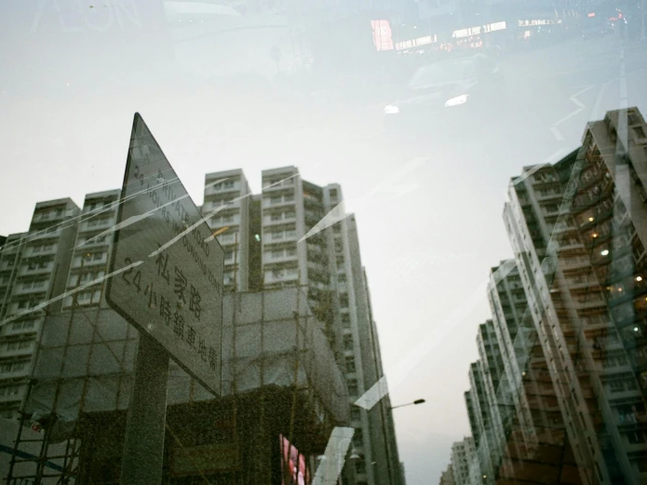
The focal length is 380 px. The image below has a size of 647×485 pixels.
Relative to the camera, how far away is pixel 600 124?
26724mm

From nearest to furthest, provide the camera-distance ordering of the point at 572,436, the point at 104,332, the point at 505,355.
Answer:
the point at 104,332 → the point at 572,436 → the point at 505,355

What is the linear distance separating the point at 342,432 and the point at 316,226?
106 feet

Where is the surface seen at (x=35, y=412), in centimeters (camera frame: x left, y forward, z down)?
(472, 642, 280)

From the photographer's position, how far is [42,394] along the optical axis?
7707 millimetres

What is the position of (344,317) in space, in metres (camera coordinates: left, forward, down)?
(-2.31, 41.31, 8.10)

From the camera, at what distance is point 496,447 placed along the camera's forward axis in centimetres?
4887

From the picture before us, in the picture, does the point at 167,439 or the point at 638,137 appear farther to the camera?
the point at 638,137

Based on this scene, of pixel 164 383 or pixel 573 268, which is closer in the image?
pixel 164 383

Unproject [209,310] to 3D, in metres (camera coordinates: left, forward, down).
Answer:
(0.66, 2.26, 0.40)

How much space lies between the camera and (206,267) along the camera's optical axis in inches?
90.7

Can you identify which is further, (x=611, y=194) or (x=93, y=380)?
(x=611, y=194)

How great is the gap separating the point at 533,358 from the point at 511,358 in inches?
410

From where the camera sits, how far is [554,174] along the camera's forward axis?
39077 mm

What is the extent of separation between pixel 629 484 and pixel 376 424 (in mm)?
18145

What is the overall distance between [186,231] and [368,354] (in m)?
40.1

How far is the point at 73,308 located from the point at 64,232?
41.4 metres

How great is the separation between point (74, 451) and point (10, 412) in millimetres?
37823

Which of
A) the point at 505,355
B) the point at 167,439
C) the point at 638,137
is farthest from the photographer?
the point at 505,355

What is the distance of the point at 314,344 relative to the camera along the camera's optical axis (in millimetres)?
8671

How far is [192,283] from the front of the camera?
2.04 m

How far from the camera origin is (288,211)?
40.7 metres

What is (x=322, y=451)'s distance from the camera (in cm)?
1096
